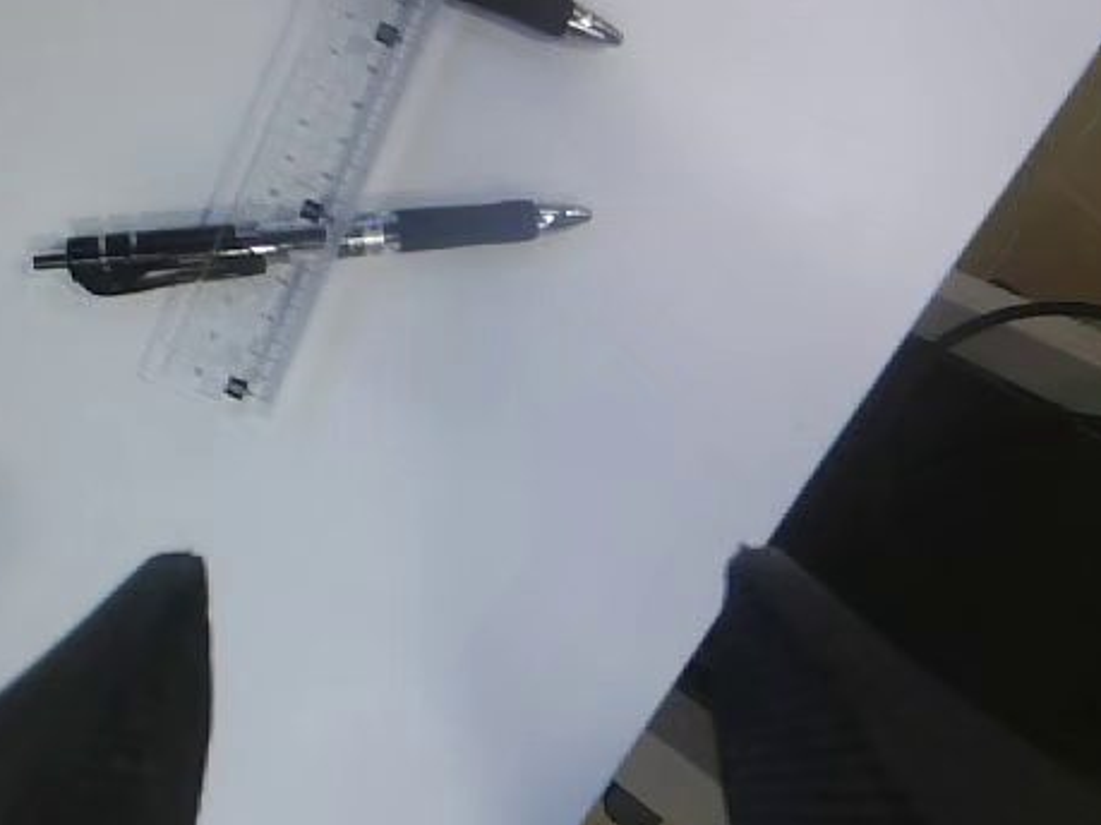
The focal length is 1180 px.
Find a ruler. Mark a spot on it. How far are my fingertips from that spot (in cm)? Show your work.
Where the fingertips would meet: pixel (467, 636), depth ≈ 12.0 cm
Ruler: pixel (229, 334), depth ≈ 31.6 cm
Forward = object depth - fingertip depth = 31.6 - 12.0 = 19.6 cm
Right of the fingertips ≈ -6.0 cm
Down from the fingertips ≈ -2.9 cm
Total distance = √(forward² + right² + down²) = √(19.6² + (-6.0)² + (-2.9)²) = 20.7 cm
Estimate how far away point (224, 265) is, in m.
0.311
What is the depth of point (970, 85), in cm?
34.9
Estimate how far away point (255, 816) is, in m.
0.323
